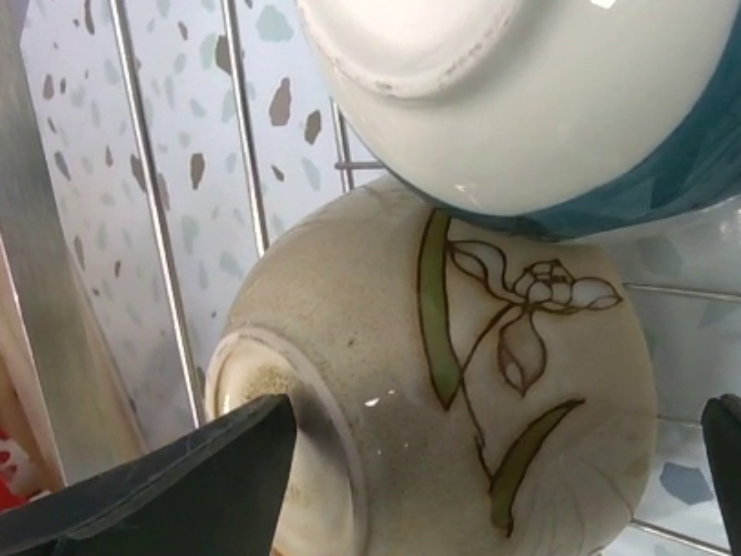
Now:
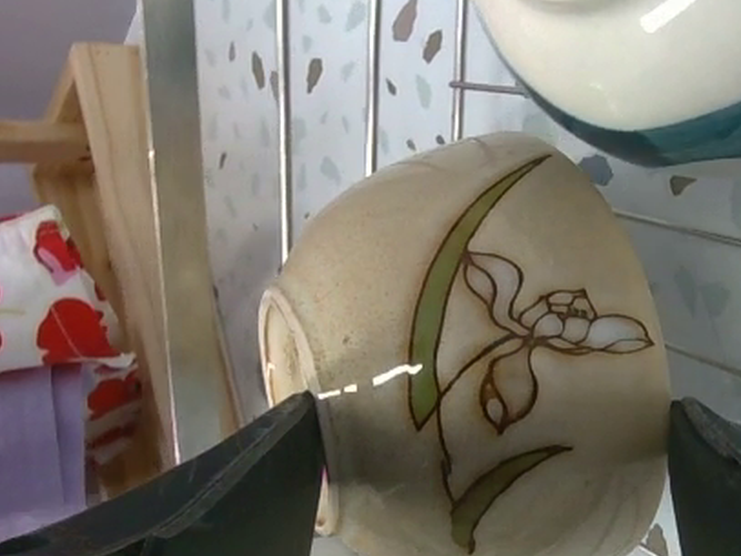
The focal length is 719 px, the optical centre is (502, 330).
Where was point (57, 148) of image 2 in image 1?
out of view
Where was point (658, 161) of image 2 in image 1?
[551, 238]
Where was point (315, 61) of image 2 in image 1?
[196, 156]
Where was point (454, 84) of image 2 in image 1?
[339, 166]
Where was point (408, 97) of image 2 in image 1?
[297, 181]
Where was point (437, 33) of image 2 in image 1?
[316, 114]
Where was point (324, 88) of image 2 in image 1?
[210, 182]
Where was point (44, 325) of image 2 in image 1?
out of view
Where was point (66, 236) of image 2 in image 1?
out of view
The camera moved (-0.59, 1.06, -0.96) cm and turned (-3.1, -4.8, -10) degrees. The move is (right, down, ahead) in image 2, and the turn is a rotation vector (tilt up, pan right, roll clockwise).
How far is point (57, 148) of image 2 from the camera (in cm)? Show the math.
Same point in image 1: out of view, so can't triangulate
Estimated depth ≈ 53.0 cm
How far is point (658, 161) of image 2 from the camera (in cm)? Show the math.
Same point in image 1: (551, 238)
Lens distortion: small
Corrected for the turn = (551, 238) rotated by (3.1, 4.8, 10) degrees = (631, 213)
Shift in y = 213 − 161 = 52 px
Pixels from centre = 213 − 330 = -117 px
Depth = (focal length × move down − pixels from centre × move ahead) / shift = (719 × 1.06 − (-117) × (-0.96)) / 52 = (762.14 − 112.32) / 52 = 649.82 / 52 = 12.5 cm
